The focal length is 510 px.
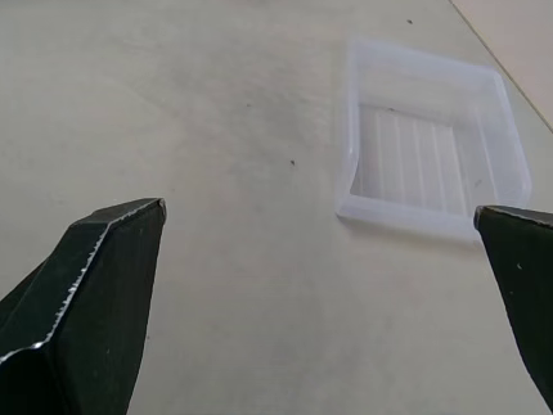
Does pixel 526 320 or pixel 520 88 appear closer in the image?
pixel 526 320

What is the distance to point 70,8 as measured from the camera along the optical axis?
299 mm

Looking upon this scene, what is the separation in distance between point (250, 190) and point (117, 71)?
4.11 inches

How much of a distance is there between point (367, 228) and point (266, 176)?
60mm

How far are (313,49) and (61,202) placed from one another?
19.1 centimetres

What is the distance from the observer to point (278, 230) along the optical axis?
25.6 cm

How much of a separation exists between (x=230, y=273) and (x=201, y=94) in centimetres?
11.2

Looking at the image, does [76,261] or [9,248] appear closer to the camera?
[76,261]

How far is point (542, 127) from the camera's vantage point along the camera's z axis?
13.81 inches

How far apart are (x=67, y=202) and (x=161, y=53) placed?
0.115 meters

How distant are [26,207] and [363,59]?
21.4cm

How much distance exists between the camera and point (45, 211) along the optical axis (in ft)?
0.754

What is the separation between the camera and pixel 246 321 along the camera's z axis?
225mm

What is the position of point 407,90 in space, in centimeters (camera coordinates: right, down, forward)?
(8.6, -7.7, 33.0)

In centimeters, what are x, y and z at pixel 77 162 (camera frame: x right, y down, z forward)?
(-9.7, -2.2, 24.7)

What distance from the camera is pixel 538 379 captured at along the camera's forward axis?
0.279 ft

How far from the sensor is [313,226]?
26.2cm

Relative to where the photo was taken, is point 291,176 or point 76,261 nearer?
point 76,261

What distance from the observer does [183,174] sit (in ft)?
0.852

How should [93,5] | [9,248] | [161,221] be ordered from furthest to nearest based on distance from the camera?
[93,5], [9,248], [161,221]

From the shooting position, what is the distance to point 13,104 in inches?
10.03

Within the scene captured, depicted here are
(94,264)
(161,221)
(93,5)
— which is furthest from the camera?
(93,5)

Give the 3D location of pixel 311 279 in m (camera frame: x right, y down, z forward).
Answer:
(0.017, 0.034, 0.245)
